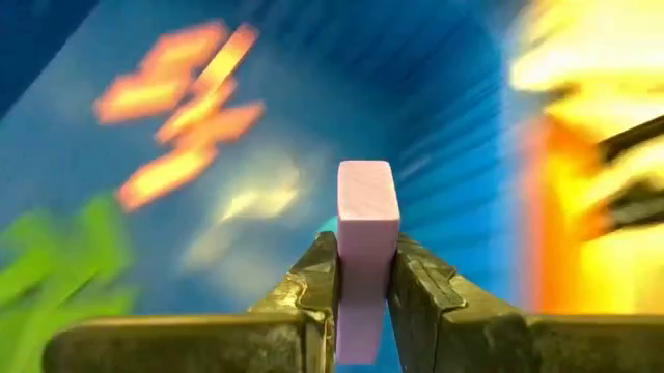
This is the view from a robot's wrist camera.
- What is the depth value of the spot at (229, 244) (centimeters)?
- Approx. 34.4 cm
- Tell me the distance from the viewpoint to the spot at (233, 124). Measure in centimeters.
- Approx. 37.8 cm
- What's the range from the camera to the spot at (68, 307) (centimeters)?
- Approx. 27.8 cm
